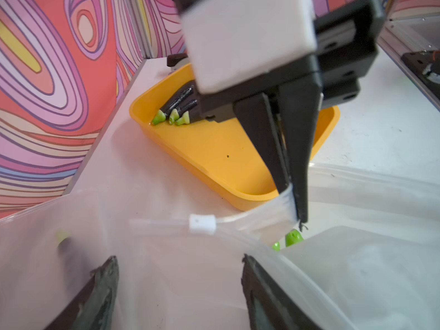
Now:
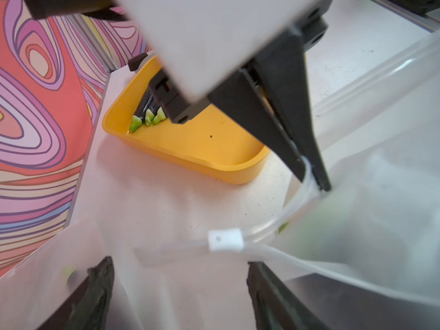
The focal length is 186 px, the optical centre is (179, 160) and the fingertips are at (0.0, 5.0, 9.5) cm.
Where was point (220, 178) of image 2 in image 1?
[226, 198]
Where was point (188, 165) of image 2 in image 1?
[200, 176]
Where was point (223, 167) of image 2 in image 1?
[230, 189]
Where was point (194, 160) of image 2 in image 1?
[204, 171]
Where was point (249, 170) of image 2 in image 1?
[256, 203]
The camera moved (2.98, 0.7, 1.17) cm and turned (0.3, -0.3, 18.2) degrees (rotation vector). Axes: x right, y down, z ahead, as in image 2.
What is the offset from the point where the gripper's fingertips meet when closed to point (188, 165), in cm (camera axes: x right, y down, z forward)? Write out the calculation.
Same point in image 1: (200, 176)
Lens distortion: small
Without the rotation = (200, 176) rotated by (-0.3, 0.3, -18.2) degrees = (205, 169)
Parallax in x = 205 - 188 = 17 px
Pixels from centre = 205 - 179 = 26 px
Depth = (focal length · move right - pixels from centre · move ahead) / parallax = (186 · 2.98 - 26 · 1.17) / 17 = (554.28 - 30.42) / 17 = 523.86 / 17 = 30.8 cm
Right of the camera = (x - centre x) · depth / focal length = (188 - 179) · 30.8 / 186 = 1.5 cm
Down from the camera = (y - centre y) · depth / focal length = (165 - 160) · 30.8 / 186 = 0.8 cm
Offset = (right, down, depth) - fingertips = (1.5, 0.8, 30.8) - (0.0, 5.0, 9.5) = (1.5, -4.2, 21.3) cm
Is that point where the fingertips would close? no
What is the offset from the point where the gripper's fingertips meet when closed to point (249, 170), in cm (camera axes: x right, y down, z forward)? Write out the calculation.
Same point in image 1: (256, 203)
Lens distortion: small
Without the rotation = (256, 203) rotated by (-0.3, 0.3, -18.2) degrees = (267, 178)
Parallax in x = 267 - 249 = 18 px
Pixels from centre = 267 - 179 = 88 px
Depth = (focal length · move right - pixels from centre · move ahead) / parallax = (186 · 2.98 - 88 · 1.17) / 18 = (554.28 - 102.96) / 18 = 451.32 / 18 = 25.1 cm
Right of the camera = (x - centre x) · depth / focal length = (249 - 179) · 25.1 / 186 = 9.4 cm
Down from the camera = (y - centre y) · depth / focal length = (170 - 160) · 25.1 / 186 = 1.3 cm
Offset = (right, down, depth) - fingertips = (9.4, 1.3, 25.1) - (0.0, 5.0, 9.5) = (9.4, -3.7, 15.6) cm
Is that point where the fingertips would close? no
